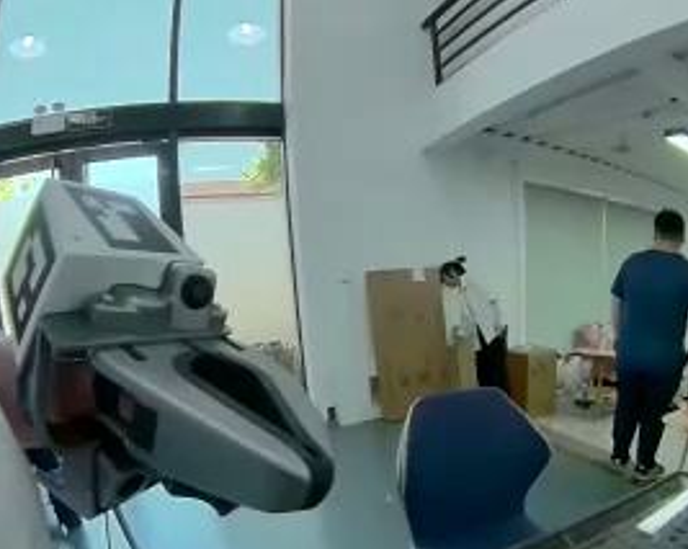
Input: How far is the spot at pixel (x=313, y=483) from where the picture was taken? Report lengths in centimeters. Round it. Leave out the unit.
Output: 12
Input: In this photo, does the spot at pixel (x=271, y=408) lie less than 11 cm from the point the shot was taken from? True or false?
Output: false
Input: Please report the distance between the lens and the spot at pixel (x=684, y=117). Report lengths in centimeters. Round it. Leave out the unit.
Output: 277
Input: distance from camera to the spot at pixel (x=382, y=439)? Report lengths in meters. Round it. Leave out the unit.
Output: 2.99
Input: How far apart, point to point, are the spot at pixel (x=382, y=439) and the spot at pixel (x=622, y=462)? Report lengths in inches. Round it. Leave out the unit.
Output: 74
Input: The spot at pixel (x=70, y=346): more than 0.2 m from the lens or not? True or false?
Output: false
